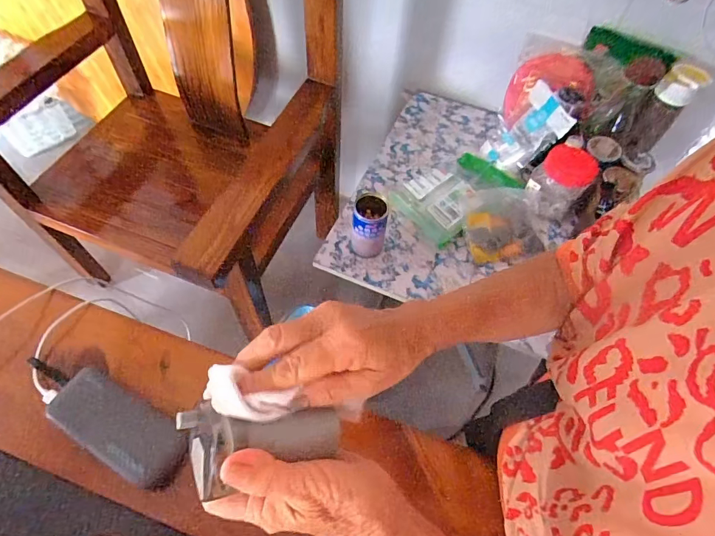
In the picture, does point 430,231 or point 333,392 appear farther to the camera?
point 430,231

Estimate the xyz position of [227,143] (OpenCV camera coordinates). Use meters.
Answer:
(-0.336, -0.322, 1.086)

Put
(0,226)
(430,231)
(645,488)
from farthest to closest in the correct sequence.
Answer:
(0,226), (430,231), (645,488)

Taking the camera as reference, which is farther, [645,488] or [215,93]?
[215,93]

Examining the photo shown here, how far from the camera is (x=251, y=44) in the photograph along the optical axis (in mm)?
1107

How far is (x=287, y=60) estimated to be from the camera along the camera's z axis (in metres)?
1.207

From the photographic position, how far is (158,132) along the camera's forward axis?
110.0 cm

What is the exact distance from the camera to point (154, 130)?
1114mm

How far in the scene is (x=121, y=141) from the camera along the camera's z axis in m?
1.124

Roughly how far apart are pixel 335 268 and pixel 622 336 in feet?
1.912

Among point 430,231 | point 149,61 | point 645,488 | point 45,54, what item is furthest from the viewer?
point 149,61

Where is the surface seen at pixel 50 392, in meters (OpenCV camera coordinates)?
(-0.359, 0.145, 0.490)

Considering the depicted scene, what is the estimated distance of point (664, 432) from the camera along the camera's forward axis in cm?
22.6

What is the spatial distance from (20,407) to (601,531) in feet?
1.948

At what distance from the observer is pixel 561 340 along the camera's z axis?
38.4 cm

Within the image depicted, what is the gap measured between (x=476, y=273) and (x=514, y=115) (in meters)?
0.401

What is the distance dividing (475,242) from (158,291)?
1.038m

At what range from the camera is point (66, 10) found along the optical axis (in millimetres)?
1263

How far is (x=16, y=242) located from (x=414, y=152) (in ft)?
4.870

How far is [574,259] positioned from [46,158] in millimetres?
1925

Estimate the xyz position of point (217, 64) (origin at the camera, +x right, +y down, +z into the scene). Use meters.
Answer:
(-0.342, -0.500, 1.026)

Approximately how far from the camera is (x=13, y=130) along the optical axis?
150.6 cm
